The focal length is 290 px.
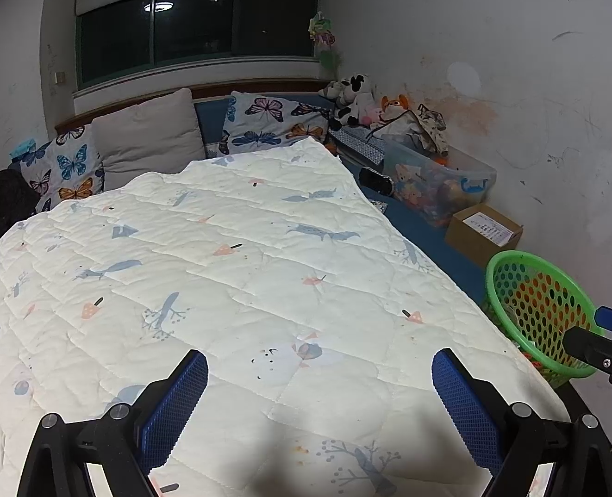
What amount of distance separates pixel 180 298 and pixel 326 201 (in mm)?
267

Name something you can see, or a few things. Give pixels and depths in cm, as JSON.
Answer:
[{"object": "white quilt", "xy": [226, 282], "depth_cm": 29.1}]

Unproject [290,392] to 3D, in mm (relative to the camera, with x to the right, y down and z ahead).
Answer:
(-12, 108, 195)

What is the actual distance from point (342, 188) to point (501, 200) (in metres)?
0.843

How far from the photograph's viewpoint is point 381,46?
1344 millimetres

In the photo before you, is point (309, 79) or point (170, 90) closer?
point (170, 90)

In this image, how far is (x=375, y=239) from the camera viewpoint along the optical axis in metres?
0.361

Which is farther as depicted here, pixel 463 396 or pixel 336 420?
pixel 336 420

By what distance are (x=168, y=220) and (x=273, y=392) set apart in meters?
0.309

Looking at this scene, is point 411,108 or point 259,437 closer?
point 259,437

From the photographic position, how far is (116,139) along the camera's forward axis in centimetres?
119.7

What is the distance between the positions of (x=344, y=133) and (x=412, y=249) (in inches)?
54.16

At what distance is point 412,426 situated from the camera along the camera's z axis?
17.0cm

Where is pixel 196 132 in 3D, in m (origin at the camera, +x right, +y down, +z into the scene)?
(-0.594, -0.640, 1.381)

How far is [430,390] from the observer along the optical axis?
0.637ft

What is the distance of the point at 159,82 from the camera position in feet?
5.652

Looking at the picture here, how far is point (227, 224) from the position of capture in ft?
1.257

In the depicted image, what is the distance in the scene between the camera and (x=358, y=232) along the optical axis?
0.374m
